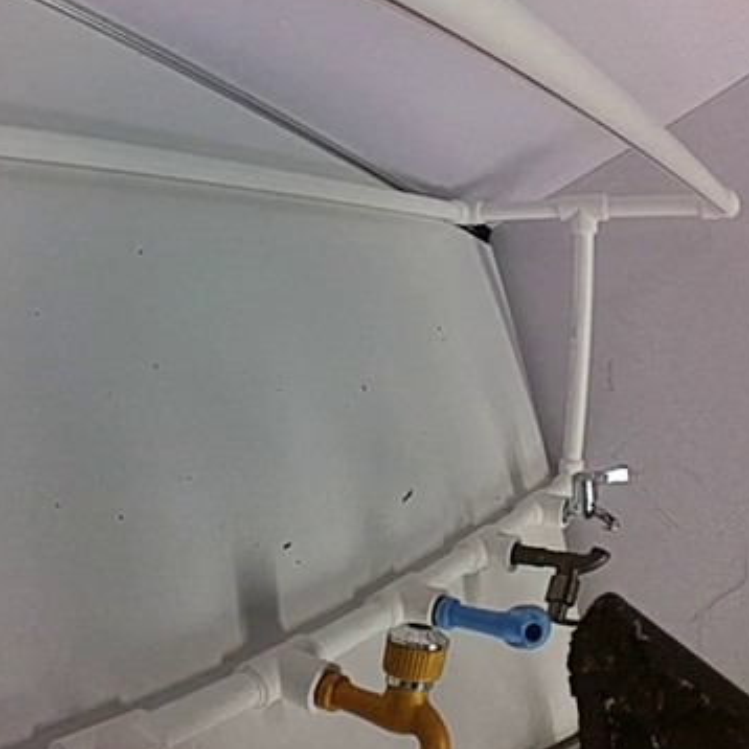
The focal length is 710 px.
### Looking at the wrist camera feed, what's the up/down separation between the golden faucet and the gripper's pointing line in centimeters? Leave out the unit. Positive means up.
-26.7

### i need the depth for the golden faucet
(in centimeters) Leave out the unit.
37.2

### How far is the golden faucet displaced sideways from the gripper fingers in centimeters? Leave out the unit. Use signs: + is left.
-8.0

